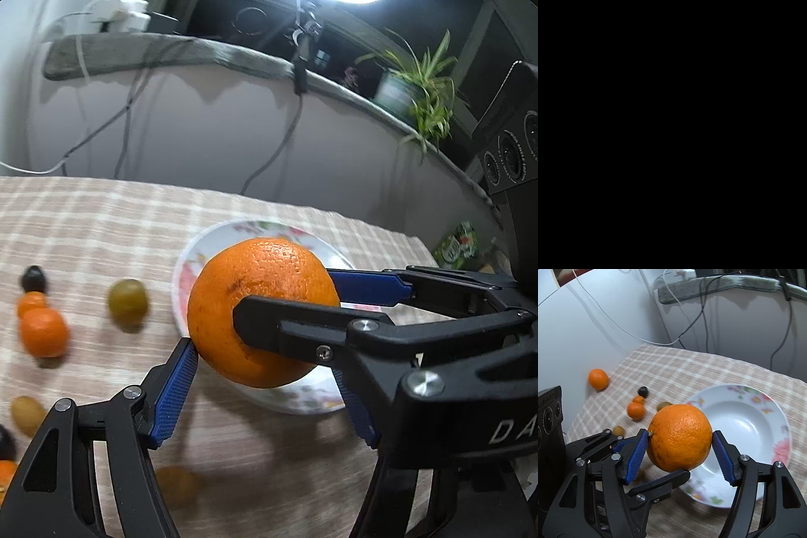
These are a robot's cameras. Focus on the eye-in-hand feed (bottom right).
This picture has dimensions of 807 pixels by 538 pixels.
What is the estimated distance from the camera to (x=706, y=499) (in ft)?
0.379

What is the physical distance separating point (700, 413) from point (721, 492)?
0.107 metres

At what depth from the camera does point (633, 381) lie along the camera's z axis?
338mm

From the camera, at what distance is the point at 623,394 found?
0.322 m

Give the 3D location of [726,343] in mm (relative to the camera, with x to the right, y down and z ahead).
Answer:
(196, -221, 402)

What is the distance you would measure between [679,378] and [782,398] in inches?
8.88

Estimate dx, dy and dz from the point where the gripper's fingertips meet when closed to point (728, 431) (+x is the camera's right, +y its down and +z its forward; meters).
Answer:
(0.077, 0.011, 0.048)

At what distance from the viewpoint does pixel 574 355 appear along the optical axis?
29.6cm

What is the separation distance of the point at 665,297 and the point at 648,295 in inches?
3.67

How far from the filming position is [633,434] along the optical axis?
24.0 centimetres

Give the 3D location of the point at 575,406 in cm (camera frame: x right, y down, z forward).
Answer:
(-34.6, 1.4, 35.9)

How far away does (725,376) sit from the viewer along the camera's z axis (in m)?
0.247

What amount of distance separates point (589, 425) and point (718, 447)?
338 millimetres

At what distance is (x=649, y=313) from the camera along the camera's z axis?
43.5 cm

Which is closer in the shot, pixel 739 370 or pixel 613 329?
pixel 739 370

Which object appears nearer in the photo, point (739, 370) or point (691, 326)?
point (739, 370)

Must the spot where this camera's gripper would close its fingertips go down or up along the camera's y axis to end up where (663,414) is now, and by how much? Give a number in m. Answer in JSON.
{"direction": "up", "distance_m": 0.022}

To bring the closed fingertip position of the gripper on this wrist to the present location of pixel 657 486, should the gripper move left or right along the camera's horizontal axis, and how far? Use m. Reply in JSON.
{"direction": "left", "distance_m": 0.021}

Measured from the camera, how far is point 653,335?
50.4cm

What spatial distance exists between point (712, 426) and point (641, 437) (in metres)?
0.125

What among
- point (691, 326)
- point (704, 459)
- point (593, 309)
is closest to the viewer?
point (704, 459)

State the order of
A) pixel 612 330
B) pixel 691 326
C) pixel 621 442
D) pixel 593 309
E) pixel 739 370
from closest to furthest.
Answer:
pixel 621 442, pixel 739 370, pixel 593 309, pixel 612 330, pixel 691 326

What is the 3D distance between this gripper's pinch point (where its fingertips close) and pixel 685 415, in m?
0.029

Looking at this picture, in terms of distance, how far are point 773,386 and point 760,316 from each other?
0.223 m

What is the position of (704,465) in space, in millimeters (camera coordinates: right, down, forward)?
(44, 90, 163)

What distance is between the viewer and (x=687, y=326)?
449mm

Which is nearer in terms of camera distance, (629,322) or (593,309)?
(593,309)
